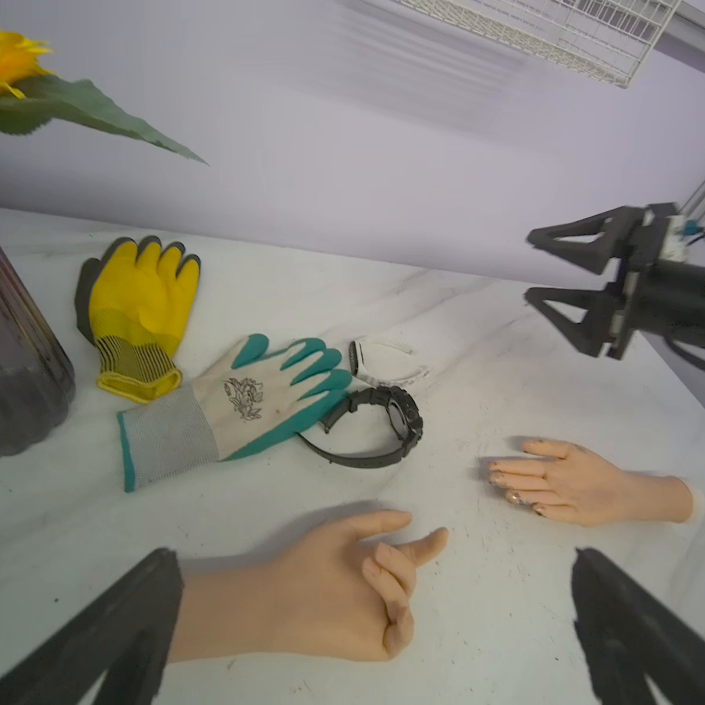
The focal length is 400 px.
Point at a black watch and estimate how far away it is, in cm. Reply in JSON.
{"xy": [390, 398], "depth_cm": 40.7}
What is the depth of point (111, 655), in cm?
7.1
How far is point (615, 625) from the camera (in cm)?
8.0
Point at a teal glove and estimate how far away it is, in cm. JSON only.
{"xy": [257, 398], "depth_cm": 38.4}
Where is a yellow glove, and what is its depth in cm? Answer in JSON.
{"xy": [136, 289], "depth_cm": 41.3}
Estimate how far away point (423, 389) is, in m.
0.482
